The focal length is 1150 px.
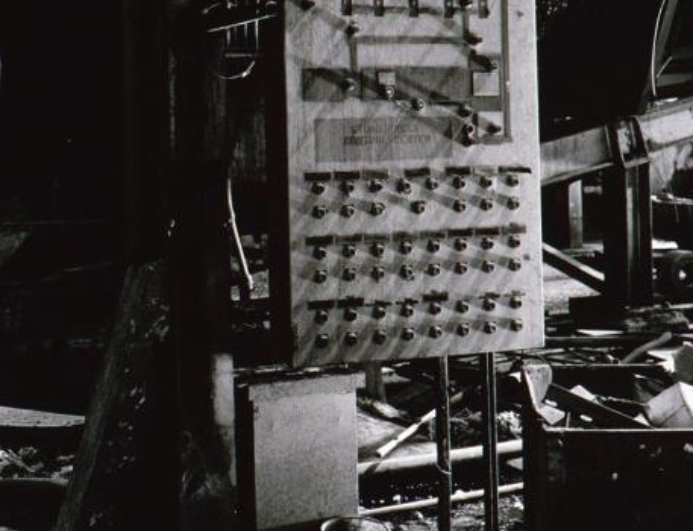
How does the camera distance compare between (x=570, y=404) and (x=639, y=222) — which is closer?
(x=570, y=404)

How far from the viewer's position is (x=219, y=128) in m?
3.48

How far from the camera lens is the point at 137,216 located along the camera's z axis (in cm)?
360

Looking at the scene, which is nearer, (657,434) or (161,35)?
(657,434)

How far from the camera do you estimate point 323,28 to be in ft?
10.8

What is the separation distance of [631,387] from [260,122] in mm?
2312

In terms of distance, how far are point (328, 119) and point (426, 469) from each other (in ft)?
6.21

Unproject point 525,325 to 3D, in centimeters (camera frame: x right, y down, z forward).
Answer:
(56, 19, 364)

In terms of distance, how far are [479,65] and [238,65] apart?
0.77 metres

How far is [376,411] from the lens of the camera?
210 inches

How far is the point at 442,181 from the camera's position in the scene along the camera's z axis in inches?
137

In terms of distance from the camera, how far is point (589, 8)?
6.67 meters

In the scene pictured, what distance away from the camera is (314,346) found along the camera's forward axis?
11.0 feet

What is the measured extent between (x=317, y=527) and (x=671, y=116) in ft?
14.6

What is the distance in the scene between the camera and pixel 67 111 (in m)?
5.38

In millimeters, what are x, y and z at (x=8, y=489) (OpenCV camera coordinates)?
(-1225, 811, 4135)

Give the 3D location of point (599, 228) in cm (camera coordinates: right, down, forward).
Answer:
(287, -43, 1326)

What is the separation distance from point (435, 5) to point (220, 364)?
126cm

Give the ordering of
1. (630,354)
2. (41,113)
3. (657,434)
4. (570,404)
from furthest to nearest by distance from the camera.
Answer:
(630,354) > (41,113) > (570,404) > (657,434)

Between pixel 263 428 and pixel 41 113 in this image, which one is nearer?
pixel 263 428

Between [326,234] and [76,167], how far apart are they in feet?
8.37

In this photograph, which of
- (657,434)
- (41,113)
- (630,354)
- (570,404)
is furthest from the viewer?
(630,354)

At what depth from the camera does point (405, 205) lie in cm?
343
